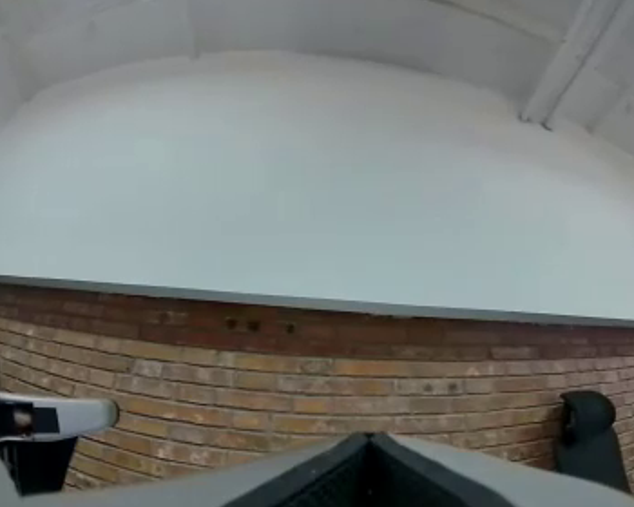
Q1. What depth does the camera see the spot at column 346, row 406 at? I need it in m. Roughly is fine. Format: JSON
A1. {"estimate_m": 0.7}

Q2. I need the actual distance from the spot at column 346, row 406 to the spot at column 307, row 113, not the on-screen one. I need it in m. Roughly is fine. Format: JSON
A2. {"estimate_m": 1.2}

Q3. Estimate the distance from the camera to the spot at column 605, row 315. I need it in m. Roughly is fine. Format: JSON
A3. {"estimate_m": 0.7}

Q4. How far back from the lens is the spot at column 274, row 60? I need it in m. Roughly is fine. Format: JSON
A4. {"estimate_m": 1.6}

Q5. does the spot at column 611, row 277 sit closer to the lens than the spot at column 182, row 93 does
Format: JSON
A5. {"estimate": true}

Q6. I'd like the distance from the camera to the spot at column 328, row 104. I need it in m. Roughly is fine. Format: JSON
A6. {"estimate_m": 1.3}

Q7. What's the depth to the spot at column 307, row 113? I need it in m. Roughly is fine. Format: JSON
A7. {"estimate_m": 1.2}

